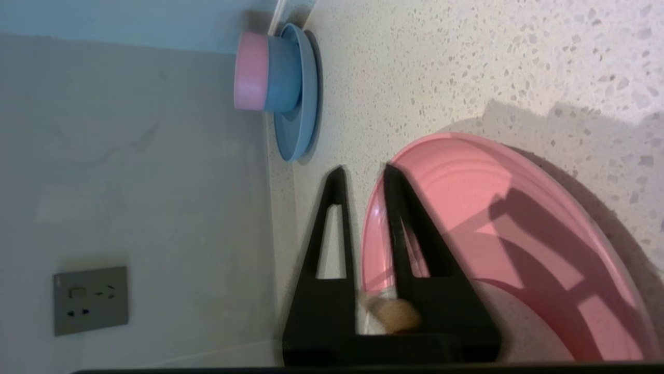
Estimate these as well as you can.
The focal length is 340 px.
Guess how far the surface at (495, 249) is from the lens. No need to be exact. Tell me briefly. It's about 7 inches away.
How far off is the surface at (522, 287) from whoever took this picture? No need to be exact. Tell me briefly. Depth: 7 inches.
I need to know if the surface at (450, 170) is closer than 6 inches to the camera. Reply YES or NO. NO
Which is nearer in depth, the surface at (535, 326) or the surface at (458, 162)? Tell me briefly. The surface at (535, 326) is closer to the camera.
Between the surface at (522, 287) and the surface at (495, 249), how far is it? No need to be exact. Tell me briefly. Somewhere around 1 inch.
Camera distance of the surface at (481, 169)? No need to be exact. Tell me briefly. I'd say 7 inches.
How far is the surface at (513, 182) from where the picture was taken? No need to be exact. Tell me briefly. It's about 6 inches away.
